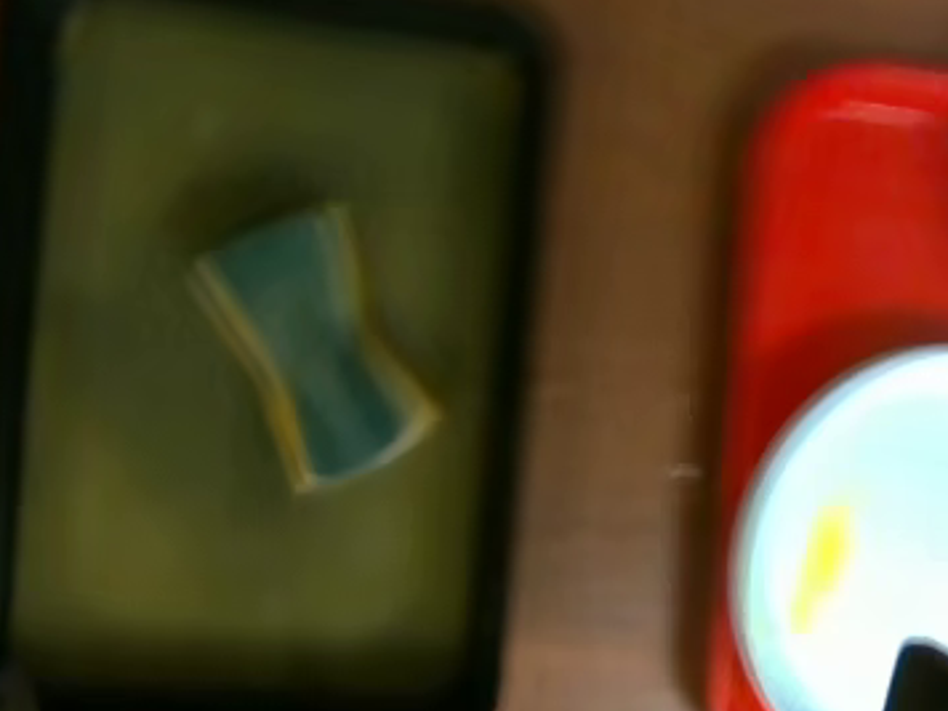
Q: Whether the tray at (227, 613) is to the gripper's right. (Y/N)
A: N
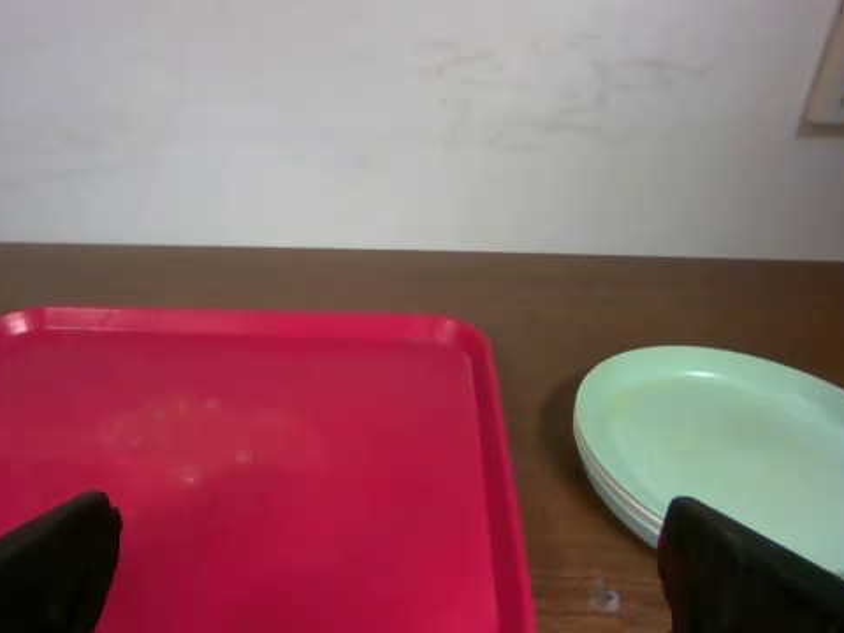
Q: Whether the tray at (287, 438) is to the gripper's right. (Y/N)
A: N
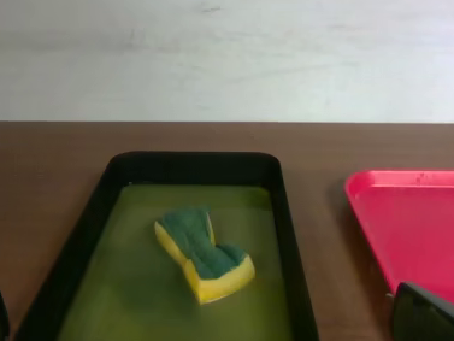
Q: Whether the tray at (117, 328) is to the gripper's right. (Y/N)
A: N
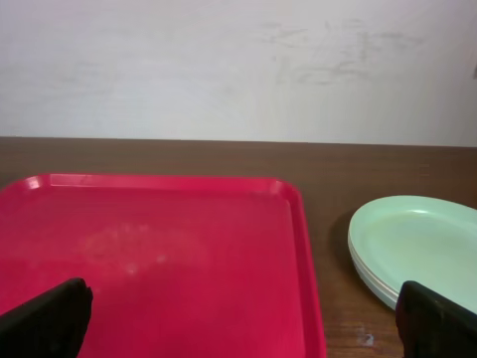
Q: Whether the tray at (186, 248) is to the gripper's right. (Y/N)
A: N
